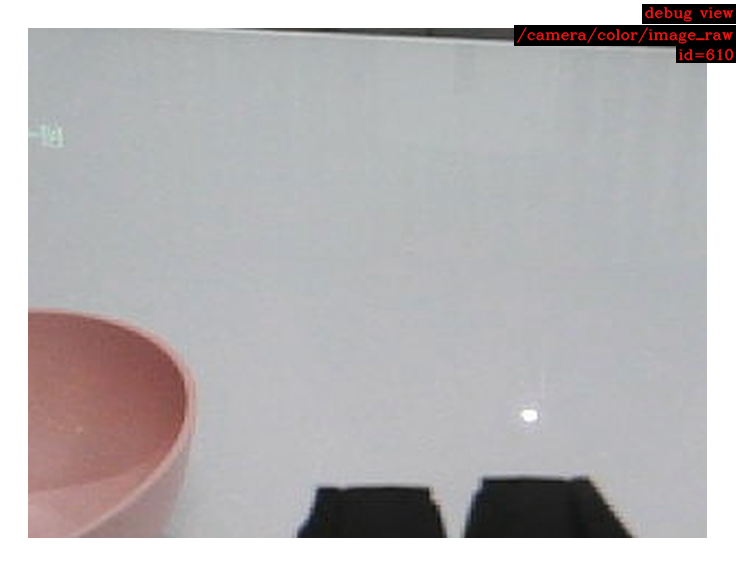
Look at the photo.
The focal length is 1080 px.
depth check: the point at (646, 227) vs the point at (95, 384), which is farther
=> point at (646, 227)
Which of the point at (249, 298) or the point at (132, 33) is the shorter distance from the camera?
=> point at (249, 298)
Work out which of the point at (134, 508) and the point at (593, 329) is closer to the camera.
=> point at (134, 508)
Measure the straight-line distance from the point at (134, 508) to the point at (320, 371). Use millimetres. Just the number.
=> 164
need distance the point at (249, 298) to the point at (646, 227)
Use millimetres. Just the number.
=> 219
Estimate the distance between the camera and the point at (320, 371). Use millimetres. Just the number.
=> 462
